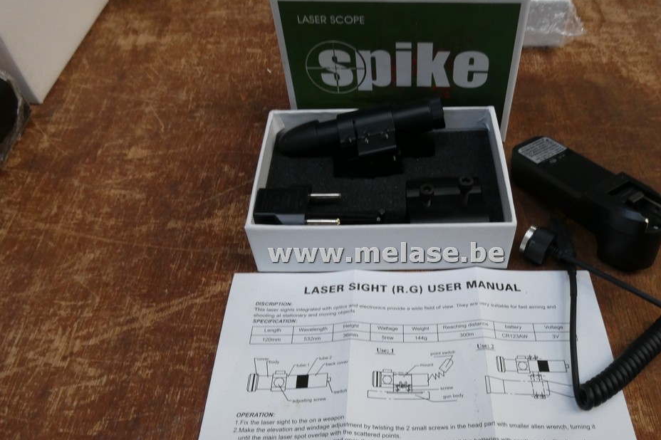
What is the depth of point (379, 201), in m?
0.323
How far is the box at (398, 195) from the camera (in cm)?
34.3
